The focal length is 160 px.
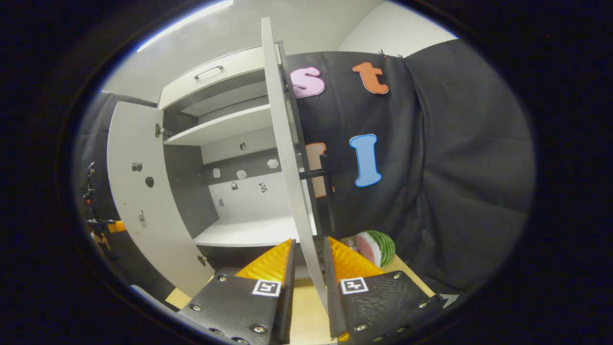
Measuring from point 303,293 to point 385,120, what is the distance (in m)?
0.98

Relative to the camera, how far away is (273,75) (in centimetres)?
12.5

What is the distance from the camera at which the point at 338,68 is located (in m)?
0.57

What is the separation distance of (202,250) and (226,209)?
0.903 ft

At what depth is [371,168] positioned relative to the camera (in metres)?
0.68

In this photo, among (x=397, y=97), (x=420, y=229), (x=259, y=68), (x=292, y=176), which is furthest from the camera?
(x=420, y=229)

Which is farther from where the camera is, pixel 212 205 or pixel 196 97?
pixel 212 205

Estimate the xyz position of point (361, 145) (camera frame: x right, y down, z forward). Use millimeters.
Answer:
(243, -156, 654)

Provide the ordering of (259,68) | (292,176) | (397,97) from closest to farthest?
(292,176) < (259,68) < (397,97)

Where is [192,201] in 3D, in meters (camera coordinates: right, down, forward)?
(-0.482, 0.120, 0.504)

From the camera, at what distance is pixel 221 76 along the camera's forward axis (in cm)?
33.9

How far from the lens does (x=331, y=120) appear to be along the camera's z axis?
626 mm

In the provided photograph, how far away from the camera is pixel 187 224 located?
1.413ft

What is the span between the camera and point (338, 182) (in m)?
0.69

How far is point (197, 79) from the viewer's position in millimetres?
321

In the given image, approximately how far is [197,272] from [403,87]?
1.29 meters

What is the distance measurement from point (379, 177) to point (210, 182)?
824 millimetres

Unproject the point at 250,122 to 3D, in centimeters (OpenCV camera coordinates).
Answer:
(-20.3, -21.3, 48.6)

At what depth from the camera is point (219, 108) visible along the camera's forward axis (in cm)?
58.1

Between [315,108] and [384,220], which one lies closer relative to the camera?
[315,108]

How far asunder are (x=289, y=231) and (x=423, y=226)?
794 mm

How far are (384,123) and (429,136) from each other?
24.2cm

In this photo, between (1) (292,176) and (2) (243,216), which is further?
(2) (243,216)
